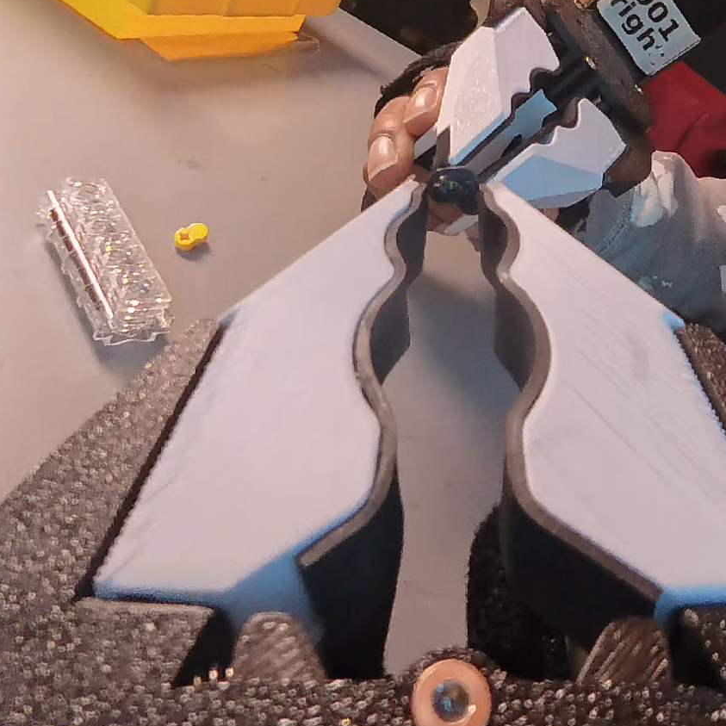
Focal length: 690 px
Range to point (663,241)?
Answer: roughly 14.7 inches
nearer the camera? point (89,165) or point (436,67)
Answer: point (436,67)
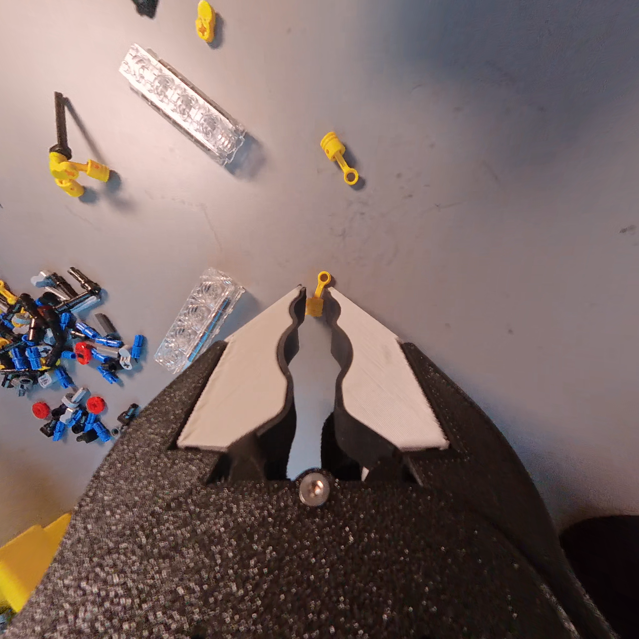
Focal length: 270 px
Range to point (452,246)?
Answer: roughly 5.6 inches
